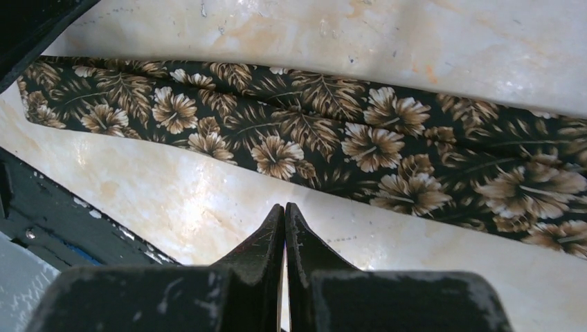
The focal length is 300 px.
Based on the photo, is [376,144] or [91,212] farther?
[91,212]

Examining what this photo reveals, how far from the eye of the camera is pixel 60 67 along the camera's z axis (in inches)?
6.23

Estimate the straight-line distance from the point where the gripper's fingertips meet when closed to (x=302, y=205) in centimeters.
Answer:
1.6

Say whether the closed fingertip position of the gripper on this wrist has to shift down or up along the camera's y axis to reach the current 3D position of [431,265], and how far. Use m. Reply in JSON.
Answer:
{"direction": "down", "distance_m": 0.029}

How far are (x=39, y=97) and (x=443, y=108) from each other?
0.209 meters

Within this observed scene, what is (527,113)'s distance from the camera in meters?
0.103

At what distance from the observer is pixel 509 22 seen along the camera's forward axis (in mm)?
98

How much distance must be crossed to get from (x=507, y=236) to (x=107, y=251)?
286 mm

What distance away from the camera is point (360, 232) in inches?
6.17

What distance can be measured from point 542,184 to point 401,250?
68 mm

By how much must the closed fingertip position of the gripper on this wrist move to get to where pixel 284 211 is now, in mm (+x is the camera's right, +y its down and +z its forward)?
(0, -1, -16)

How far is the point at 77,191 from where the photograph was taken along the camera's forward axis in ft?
0.780

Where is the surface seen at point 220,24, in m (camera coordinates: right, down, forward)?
(-0.033, -0.065, 0.135)

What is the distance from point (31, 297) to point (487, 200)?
48.8 centimetres

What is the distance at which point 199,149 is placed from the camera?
0.156m

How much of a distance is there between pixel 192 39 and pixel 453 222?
5.70 inches

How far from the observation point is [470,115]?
0.360ft

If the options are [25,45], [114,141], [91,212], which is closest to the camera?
[25,45]

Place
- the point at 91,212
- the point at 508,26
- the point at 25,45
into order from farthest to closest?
the point at 91,212
the point at 25,45
the point at 508,26

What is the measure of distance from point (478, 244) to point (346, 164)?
2.84 inches

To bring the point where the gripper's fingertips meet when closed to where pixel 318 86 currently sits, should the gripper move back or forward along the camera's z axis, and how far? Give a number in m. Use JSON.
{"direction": "back", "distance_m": 0.022}

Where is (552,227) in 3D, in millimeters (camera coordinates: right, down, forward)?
(97, 22, 110)

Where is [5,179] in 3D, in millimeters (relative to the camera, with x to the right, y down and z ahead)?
(-256, 10, 263)

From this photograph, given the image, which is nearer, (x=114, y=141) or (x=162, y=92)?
(x=162, y=92)

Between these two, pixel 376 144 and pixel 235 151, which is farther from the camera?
pixel 235 151

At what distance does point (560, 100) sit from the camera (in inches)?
4.04

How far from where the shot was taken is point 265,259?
0.080 m
